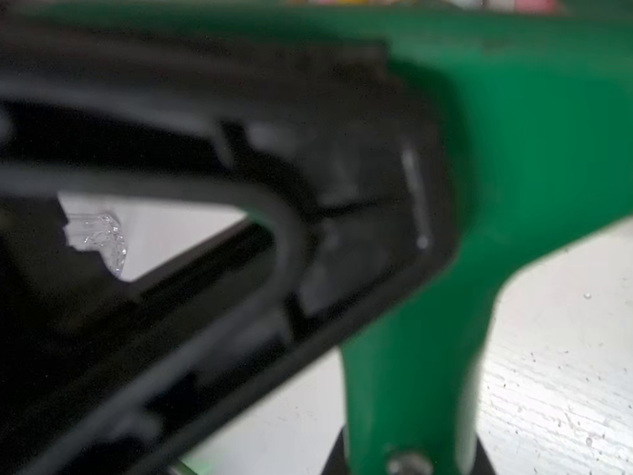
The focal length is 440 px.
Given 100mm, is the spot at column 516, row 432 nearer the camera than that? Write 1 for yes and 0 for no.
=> 0
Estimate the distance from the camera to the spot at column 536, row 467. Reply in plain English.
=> It's roughly 249mm from the lens.
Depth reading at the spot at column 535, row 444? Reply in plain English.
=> It's roughly 248mm from the lens.
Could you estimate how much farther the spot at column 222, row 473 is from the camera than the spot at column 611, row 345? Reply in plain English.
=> The spot at column 222, row 473 sits 204mm further back.
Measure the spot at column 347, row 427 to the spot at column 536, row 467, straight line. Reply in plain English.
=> They're about 236mm apart.
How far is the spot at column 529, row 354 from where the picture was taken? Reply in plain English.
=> Depth: 244mm.
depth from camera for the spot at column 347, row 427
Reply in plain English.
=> About 73mm.
